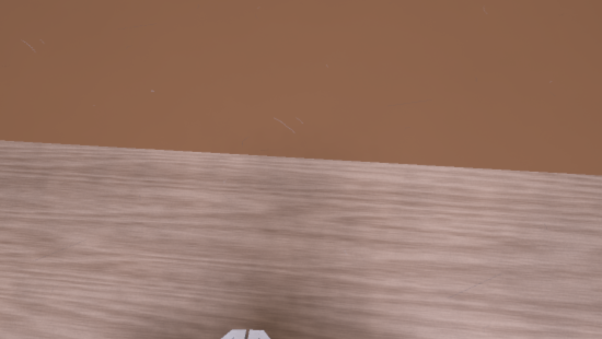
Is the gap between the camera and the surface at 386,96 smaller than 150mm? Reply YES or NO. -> NO
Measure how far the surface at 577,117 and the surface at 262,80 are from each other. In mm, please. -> 166
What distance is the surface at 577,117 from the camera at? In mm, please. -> 244
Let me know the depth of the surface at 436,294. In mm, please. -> 210
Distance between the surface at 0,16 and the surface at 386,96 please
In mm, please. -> 249
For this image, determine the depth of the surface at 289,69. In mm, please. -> 269
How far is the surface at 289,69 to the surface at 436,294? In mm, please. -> 142
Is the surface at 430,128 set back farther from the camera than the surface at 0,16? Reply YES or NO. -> NO
